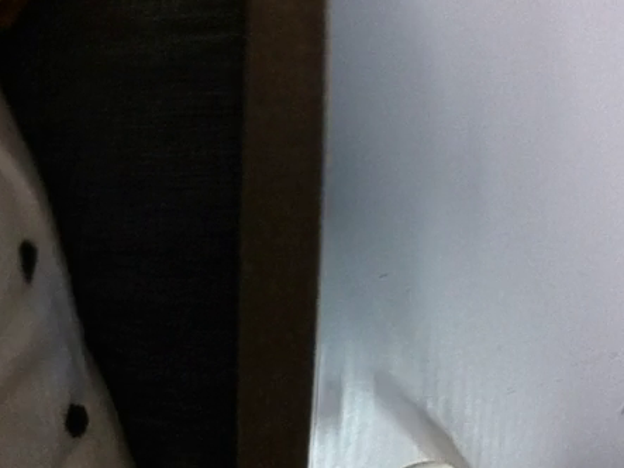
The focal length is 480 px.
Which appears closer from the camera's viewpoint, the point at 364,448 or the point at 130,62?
the point at 130,62

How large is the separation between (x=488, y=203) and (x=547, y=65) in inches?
2.23

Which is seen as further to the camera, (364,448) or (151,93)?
(364,448)

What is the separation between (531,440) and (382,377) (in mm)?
71

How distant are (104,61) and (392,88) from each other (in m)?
0.098

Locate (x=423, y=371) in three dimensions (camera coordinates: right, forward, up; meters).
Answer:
(0.041, 0.168, -0.049)

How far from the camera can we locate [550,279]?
0.537ft

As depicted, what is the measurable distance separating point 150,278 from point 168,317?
0.015m

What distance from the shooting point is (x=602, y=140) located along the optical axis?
158 mm

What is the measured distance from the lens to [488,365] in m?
0.167

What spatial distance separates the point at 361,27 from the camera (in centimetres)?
15.6

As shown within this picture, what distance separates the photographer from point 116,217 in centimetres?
15.3

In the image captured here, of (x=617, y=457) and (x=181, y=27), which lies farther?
(x=617, y=457)

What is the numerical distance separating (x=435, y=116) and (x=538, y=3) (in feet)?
0.204

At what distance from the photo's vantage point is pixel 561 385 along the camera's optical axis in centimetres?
16.7

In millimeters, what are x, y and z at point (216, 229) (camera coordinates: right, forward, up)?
(-31, 155, 2)

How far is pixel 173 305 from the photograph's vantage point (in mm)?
157

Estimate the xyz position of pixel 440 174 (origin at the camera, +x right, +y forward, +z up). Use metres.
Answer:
(0.044, 0.161, 0.021)

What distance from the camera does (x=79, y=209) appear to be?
15.2cm

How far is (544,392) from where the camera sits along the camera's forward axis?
0.168 metres

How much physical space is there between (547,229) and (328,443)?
11.3 cm
